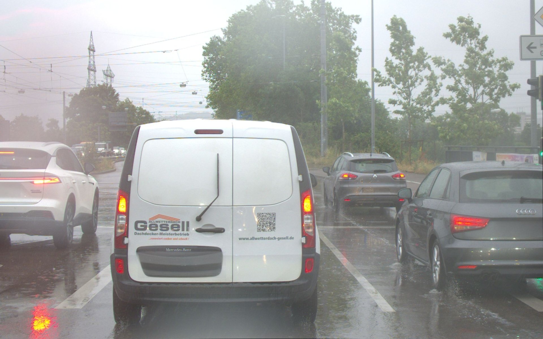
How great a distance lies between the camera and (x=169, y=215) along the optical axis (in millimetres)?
7639

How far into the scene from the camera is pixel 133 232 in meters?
7.61

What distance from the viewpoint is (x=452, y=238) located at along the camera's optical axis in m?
10.00

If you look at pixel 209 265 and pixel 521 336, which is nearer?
pixel 209 265

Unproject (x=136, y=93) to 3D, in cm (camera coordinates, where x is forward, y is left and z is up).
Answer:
(762, 105, 57)

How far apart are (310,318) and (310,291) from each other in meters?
0.27

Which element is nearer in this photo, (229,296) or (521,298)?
(229,296)

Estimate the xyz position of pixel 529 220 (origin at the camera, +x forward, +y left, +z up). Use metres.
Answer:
(9.67, -2.60, -0.54)

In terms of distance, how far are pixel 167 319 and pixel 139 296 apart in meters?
0.28

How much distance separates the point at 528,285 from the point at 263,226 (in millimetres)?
3421

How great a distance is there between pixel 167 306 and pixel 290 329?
3.26ft

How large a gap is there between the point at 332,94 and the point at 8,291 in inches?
2110

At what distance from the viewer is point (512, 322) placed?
9476 millimetres

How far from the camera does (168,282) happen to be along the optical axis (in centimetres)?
761

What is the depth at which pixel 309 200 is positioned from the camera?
770 centimetres

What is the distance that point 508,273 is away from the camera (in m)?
9.62

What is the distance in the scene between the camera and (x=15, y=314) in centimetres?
1422

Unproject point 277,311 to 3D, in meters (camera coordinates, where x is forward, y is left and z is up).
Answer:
(7.67, -0.06, -1.14)

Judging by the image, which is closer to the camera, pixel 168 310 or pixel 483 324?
pixel 168 310

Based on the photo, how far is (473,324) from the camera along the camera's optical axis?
29.3 feet

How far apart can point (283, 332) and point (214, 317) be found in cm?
58
